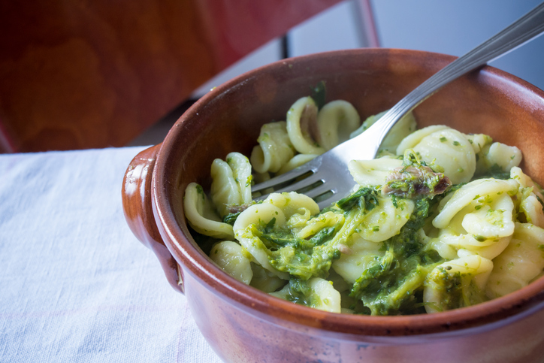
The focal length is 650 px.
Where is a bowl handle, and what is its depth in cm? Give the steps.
Location: (146, 213)
Endpoints: (132, 160), (174, 289)
Size in pixels = sqrt((174 - 132)^2 + (289 - 160)^2) = 136 px
Real size: about 4.7 cm
Depth = focal length * real size / size in pixels = 650 * 4.7 / 136 = 22.5 cm
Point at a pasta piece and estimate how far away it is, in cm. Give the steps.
Location: (472, 198)
Endpoints: (433, 219), (510, 179)
Size in pixels = sqrt((510 - 433)^2 + (219 - 179)^2) = 87 px
Real size: about 3.0 cm
Depth = focal length * real size / size in pixels = 650 * 3.0 / 87 = 22.4 cm
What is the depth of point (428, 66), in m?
0.26
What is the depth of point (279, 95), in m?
0.27
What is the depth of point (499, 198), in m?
0.22
